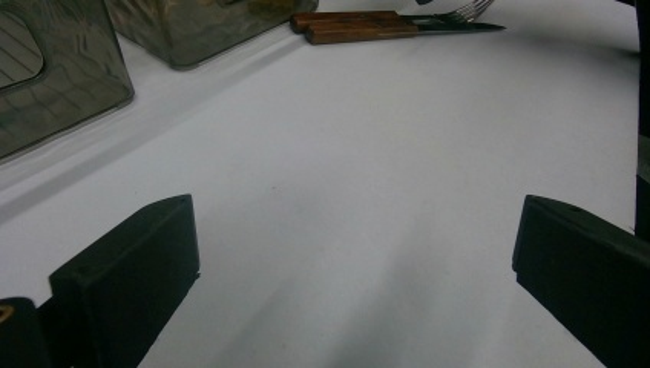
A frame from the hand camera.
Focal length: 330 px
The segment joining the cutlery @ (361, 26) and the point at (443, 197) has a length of 16 centimetres.
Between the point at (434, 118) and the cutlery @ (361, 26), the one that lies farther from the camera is the cutlery @ (361, 26).
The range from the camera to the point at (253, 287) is 13 centimetres.
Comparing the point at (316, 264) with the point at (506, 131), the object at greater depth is the point at (506, 131).
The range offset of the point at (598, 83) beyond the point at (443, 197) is 11 centimetres.
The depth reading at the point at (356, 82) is 23 centimetres.
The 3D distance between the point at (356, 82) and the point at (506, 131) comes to 11 centimetres.
